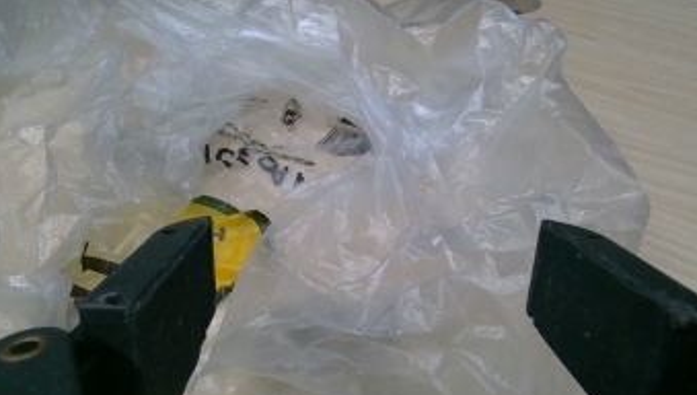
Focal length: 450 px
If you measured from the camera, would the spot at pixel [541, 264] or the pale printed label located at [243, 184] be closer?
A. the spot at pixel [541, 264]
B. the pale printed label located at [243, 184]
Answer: A. the spot at pixel [541, 264]
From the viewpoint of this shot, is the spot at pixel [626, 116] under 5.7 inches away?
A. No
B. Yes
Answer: A. No
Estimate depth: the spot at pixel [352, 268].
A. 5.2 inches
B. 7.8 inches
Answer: B. 7.8 inches
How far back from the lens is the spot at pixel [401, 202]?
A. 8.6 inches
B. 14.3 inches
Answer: A. 8.6 inches
